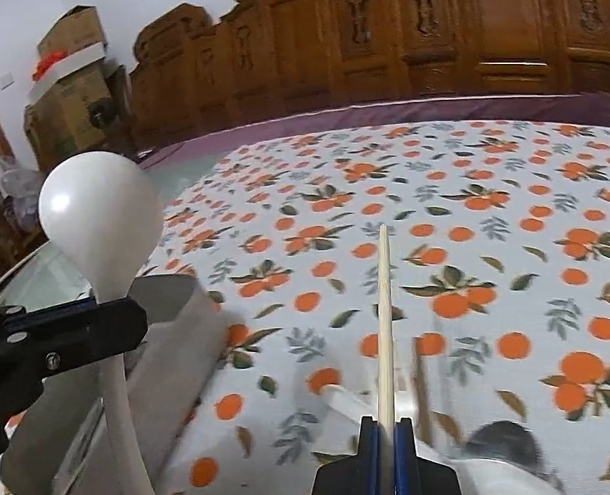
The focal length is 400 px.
Estimate, in the real 3D scene, the distance from the surface at (306, 190) to the surface at (393, 290).
Options: 4.6 inches | 18.6 inches | 9.3 inches | 37.3 inches
Answer: 9.3 inches
Estimate, in the real 3D scene, the distance from the surface at (530, 443) to the surface at (605, 207).
Options: 20.2 inches | 10.4 inches
Answer: 10.4 inches
Estimate, in the real 3D scene, the distance from the surface at (307, 364) to the surface at (271, 223).
Options: 8.6 inches | 4.7 inches | 1.4 inches | 2.5 inches
Answer: 8.6 inches
Could you estimate how far the surface at (306, 190) is from the camera?
Options: 9.7 inches | 19.4 inches
Answer: 19.4 inches
Find the depth of the surface at (605, 207).
Options: 4.5 inches | 7.2 inches | 2.8 inches | 11.5 inches
Answer: 11.5 inches
Report the depth value at the surface at (307, 364).
Options: 18.0 inches | 32.0 inches | 10.1 inches
Answer: 10.1 inches
What's the distance to the surface at (271, 223) from the camera position?
Options: 17.5 inches | 10.7 inches | 6.5 inches
Answer: 17.5 inches
How much greater is the camera distance to the surface at (197, 459) than to the surface at (530, 443)?
Options: 3.2 inches | 5.2 inches | 2.0 inches | 1.2 inches
Answer: 3.2 inches
